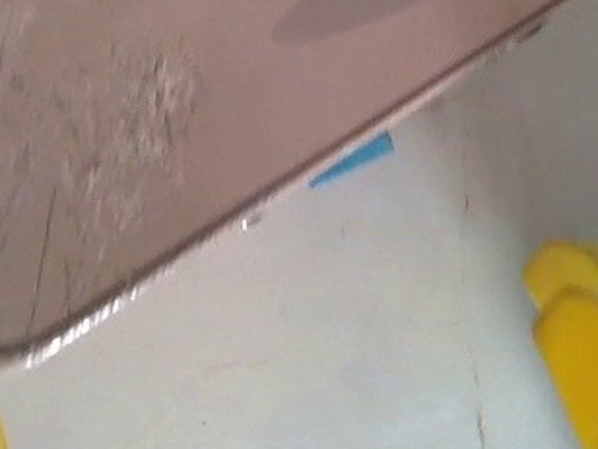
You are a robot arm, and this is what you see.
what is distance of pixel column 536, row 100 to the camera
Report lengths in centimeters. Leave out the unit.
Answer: 27.5
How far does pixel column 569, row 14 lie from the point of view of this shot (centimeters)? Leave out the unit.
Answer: 28.6
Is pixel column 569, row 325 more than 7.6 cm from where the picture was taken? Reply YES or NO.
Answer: YES
